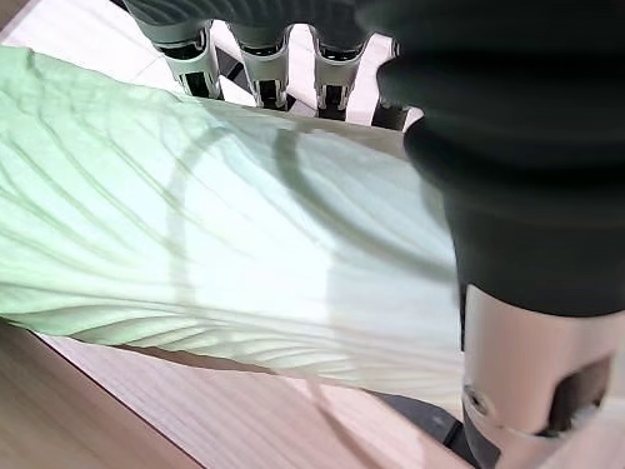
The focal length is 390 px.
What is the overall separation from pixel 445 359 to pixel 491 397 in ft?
0.07

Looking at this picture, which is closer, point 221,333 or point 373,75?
point 221,333

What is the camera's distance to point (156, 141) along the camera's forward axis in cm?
11.2

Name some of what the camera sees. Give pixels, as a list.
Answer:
- cabbage (146, 234)

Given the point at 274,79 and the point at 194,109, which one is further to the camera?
the point at 274,79

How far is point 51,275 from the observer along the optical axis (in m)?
0.11

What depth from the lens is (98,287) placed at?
107mm

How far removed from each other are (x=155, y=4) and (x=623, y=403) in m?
0.17

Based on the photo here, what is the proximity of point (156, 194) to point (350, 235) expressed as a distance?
55mm

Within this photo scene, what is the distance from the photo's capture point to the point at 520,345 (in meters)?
0.08

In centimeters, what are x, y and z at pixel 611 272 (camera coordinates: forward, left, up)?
(6.5, -4.8, -0.6)

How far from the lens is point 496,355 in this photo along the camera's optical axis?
0.08 metres

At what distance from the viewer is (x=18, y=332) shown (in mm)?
144

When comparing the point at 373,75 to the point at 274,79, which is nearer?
the point at 274,79

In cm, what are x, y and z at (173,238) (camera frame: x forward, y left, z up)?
(10.6, 3.8, -0.1)

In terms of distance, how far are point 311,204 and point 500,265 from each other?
0.05 metres

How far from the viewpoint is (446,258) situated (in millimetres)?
99

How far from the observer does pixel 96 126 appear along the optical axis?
4.46 inches
